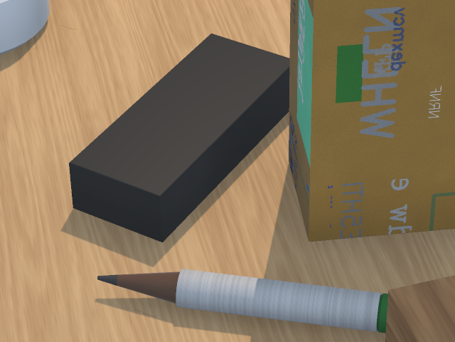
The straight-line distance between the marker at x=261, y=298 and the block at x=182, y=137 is 9.5 centimetres.
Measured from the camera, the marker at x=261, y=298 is 63.4 centimetres away.
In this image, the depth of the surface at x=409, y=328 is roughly 56.9 centimetres.
